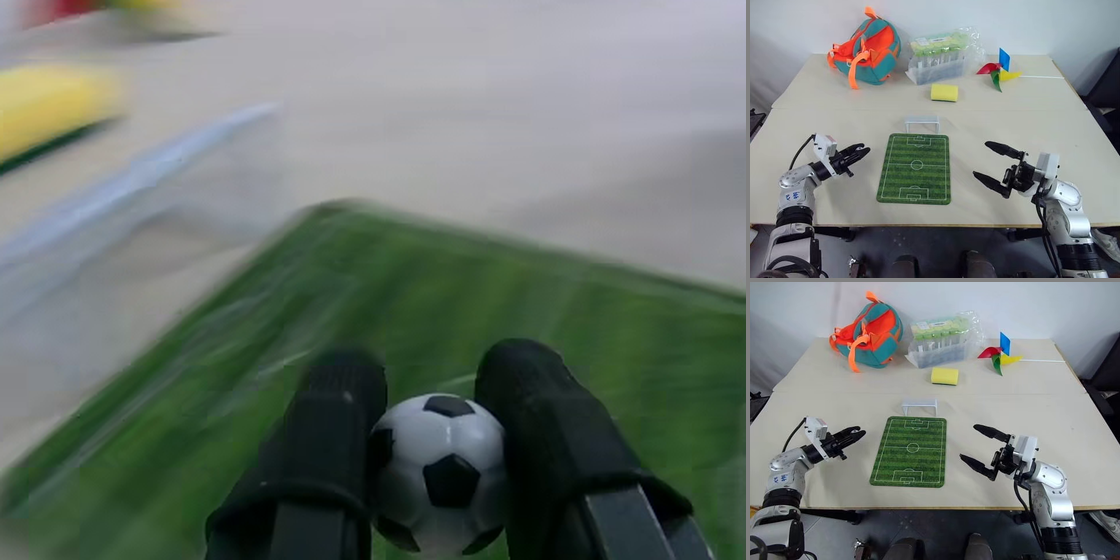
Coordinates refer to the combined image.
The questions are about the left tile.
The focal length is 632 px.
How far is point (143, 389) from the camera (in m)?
0.217
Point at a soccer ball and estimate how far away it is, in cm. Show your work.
Pixel: (437, 474)
Edge pixels: (433, 394), (442, 555)
Size in the image = sqrt((442 - 433)**2 + (555 - 394)**2) = 161 px
Physical size ~ 2.1 cm
Depth = focal length * physical size / size in the image = 632 * 2.1 / 161 = 8.2 cm
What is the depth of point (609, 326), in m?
0.232
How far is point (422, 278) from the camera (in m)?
0.263
